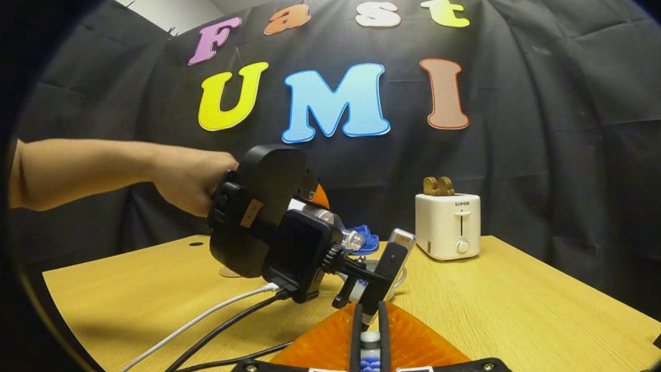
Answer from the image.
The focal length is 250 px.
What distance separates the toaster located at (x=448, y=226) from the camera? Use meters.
0.470 m
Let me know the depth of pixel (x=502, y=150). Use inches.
25.3 in
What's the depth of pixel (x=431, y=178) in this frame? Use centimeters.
58.1 cm
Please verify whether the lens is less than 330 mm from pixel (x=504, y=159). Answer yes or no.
no
